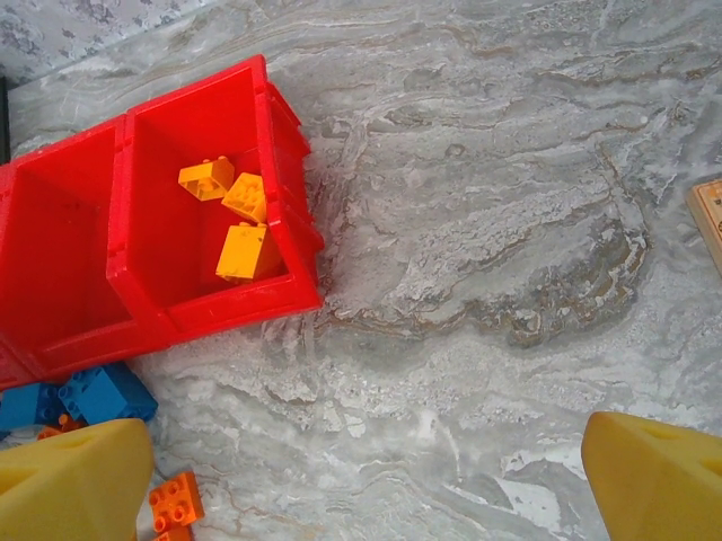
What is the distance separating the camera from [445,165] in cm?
32.5

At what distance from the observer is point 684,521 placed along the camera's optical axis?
66 millimetres

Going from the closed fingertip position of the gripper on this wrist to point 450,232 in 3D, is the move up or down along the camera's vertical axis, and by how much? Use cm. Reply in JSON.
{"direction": "up", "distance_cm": 6.2}

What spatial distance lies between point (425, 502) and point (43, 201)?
0.387 meters

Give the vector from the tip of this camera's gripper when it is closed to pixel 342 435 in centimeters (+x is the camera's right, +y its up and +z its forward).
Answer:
(-1.4, -7.1, 19.1)

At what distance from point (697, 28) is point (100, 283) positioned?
50.4 cm

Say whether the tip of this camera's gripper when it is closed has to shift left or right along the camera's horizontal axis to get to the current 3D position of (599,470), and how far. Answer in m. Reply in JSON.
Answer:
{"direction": "right", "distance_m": 0.047}

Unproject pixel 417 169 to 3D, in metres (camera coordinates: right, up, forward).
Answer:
(0.042, 0.076, 0.331)

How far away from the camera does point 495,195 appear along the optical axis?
0.998 feet

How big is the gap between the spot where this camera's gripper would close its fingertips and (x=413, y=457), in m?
0.191

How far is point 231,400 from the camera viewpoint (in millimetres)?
317

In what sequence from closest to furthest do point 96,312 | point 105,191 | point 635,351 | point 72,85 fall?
point 635,351
point 96,312
point 105,191
point 72,85

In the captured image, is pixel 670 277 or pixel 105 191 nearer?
pixel 670 277

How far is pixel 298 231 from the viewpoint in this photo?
0.949 feet

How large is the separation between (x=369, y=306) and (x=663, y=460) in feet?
0.794

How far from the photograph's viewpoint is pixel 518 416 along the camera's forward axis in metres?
0.255

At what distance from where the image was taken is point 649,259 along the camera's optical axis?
26.0 cm

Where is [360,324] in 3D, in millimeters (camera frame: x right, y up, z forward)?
(-1, -37, 305)

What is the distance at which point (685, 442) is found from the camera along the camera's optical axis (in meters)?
0.075

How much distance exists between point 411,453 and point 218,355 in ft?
0.528

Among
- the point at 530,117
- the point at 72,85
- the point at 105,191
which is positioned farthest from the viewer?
the point at 72,85

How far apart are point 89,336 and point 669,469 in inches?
13.91

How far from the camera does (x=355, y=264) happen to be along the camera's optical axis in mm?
322

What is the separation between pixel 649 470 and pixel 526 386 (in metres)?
0.195

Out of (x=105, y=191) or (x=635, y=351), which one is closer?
(x=635, y=351)

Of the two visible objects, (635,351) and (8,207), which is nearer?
(635,351)

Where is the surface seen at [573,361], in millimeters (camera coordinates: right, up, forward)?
(123, -53, 255)
